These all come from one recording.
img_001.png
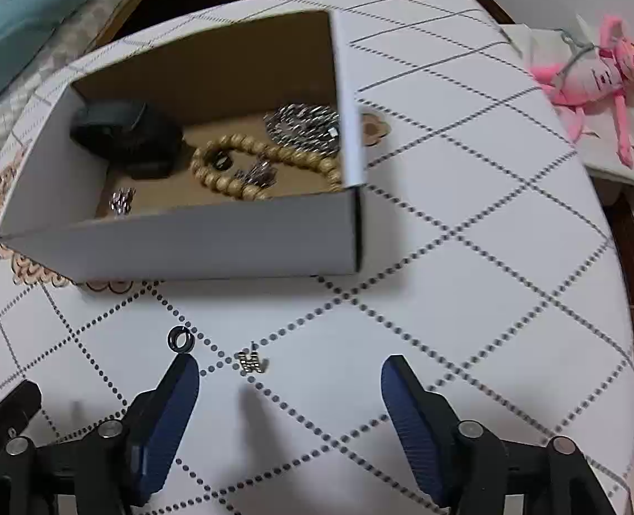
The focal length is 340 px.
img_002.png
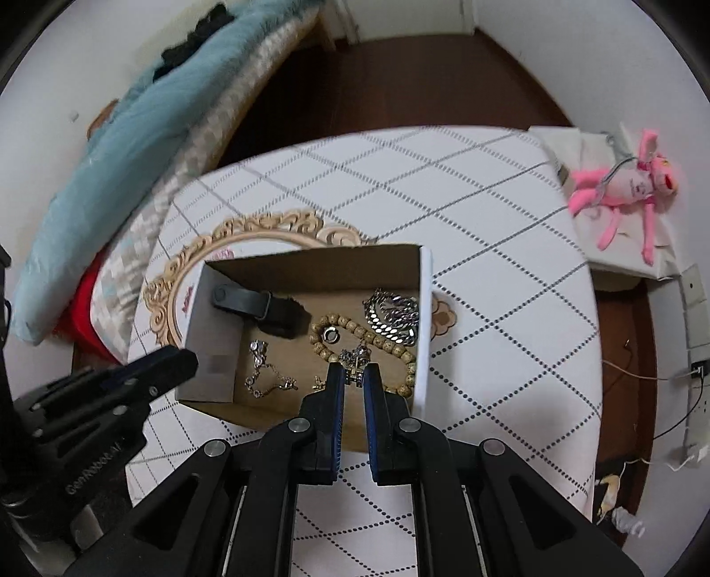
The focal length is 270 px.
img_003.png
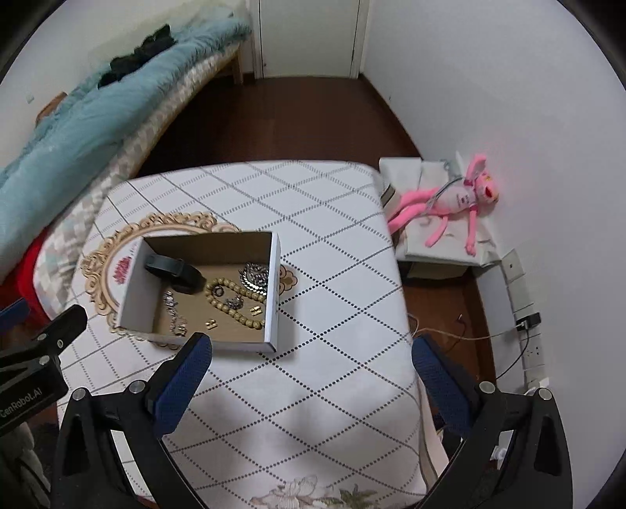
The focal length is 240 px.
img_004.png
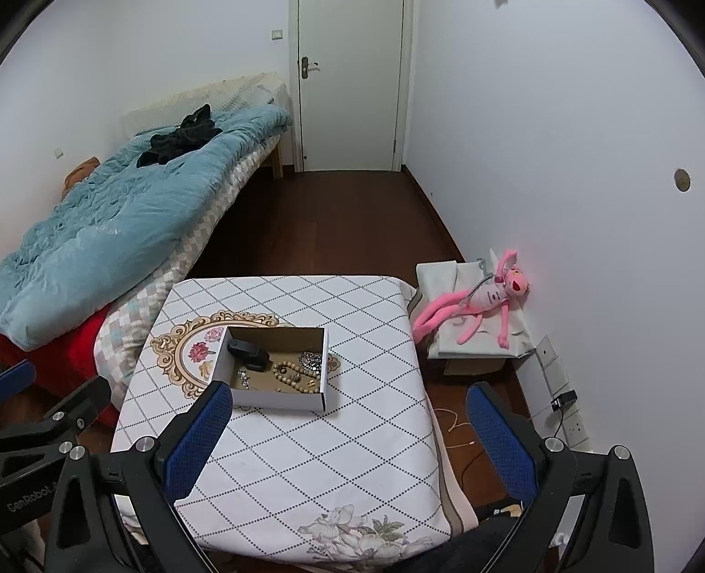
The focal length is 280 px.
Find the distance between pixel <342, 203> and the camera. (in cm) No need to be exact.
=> 188 centimeters
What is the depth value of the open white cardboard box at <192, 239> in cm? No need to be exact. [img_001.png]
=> 13 centimeters
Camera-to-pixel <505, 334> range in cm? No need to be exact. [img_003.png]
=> 55 centimeters
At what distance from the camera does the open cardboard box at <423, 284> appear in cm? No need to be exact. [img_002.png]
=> 15 centimeters
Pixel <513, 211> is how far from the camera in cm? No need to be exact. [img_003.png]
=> 51 centimeters
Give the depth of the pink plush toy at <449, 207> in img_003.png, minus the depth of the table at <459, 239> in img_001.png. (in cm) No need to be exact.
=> 50 centimeters
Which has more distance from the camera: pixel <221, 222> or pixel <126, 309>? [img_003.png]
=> pixel <221, 222>
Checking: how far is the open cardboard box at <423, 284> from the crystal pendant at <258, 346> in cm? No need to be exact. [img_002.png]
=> 17 centimeters
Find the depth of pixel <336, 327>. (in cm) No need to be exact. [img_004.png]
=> 55 centimeters
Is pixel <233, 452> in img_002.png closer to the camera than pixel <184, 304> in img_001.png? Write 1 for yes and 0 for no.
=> 1
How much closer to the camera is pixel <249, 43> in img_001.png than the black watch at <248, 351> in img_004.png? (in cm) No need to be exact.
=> 28 centimeters
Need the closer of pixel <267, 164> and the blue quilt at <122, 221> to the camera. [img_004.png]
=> the blue quilt at <122, 221>
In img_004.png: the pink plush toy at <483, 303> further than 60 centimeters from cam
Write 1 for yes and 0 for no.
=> 1
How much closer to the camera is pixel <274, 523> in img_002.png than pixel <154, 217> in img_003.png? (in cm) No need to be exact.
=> 31 centimeters
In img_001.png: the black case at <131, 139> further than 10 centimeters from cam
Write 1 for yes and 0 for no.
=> 1
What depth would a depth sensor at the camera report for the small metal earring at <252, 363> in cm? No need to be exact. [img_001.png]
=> 15 centimeters
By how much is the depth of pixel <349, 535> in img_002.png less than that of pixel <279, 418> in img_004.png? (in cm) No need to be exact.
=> 24 centimeters
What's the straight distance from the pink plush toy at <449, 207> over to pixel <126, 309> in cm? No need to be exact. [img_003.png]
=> 83 centimeters
